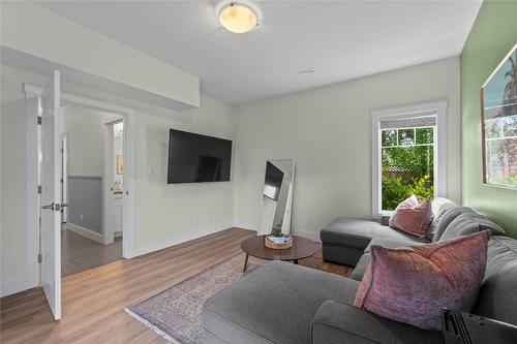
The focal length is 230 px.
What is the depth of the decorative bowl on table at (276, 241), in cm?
237.7
